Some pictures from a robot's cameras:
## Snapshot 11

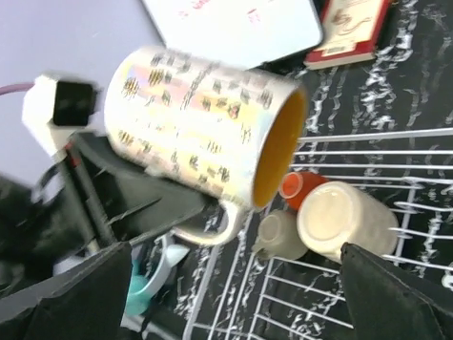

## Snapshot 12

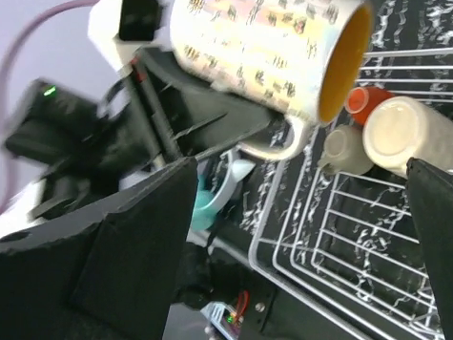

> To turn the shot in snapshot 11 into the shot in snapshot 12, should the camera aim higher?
No
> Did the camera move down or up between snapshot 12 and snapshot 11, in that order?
Up
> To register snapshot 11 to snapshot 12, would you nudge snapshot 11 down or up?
Up
